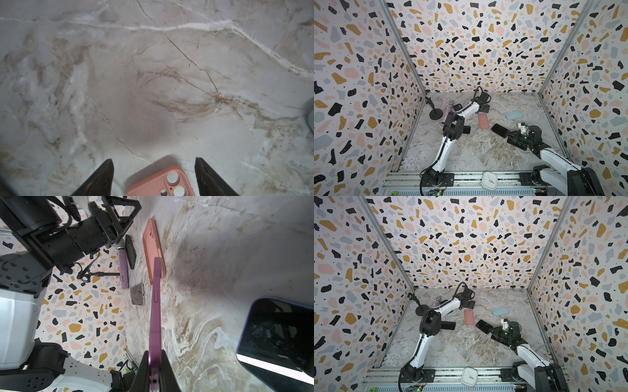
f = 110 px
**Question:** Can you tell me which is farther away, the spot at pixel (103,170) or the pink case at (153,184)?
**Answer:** the pink case at (153,184)

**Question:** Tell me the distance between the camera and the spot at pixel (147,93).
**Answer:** 14.0 centimeters

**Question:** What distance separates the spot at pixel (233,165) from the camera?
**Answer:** 13.5 centimeters

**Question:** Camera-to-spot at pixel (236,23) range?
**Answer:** 15.3 centimeters

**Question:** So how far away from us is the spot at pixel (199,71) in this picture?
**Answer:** 14.5 centimeters

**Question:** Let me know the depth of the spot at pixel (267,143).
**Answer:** 13.9 centimeters

